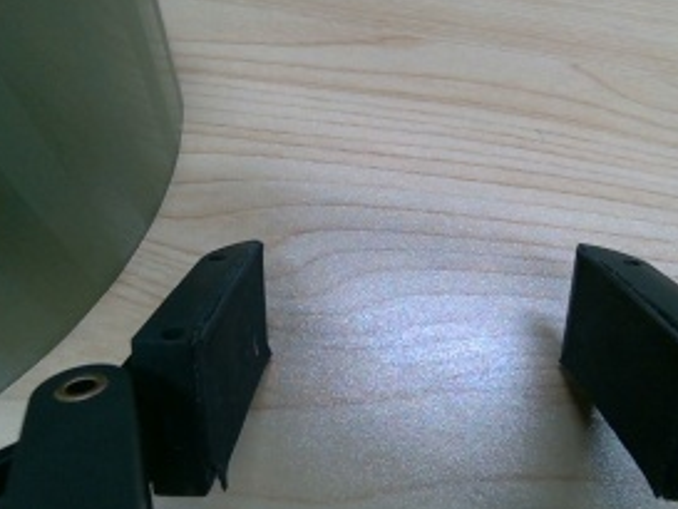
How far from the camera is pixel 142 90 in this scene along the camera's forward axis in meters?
0.109

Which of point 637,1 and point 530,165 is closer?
point 530,165

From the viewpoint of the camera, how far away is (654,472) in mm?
69

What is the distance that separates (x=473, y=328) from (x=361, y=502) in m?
0.041

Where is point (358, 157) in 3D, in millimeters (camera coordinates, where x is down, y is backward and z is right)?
(-24, -135, 5)

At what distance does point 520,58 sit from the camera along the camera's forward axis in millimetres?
149

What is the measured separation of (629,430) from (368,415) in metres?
0.048

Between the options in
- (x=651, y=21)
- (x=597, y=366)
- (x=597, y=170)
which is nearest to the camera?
(x=597, y=366)

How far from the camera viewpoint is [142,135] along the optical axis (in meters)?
0.113

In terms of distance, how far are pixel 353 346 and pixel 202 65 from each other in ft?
0.301

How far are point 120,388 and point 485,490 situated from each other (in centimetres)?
6.8

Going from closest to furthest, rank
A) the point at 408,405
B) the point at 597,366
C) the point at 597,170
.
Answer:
1. the point at 597,366
2. the point at 408,405
3. the point at 597,170

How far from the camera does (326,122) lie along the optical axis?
0.140m

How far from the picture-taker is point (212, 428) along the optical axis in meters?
0.070

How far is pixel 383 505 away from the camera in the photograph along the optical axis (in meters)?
0.098

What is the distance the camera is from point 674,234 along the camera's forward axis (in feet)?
0.397

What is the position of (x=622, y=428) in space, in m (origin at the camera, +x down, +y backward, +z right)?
(0.025, -0.075, 0.041)

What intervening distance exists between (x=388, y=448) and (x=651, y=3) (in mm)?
154

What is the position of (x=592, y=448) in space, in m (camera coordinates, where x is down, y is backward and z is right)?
(0.037, -0.101, 0.048)

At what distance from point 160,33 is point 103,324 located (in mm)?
64

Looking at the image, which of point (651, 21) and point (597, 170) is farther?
point (651, 21)

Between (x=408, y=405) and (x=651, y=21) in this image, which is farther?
(x=651, y=21)

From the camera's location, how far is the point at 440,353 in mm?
110
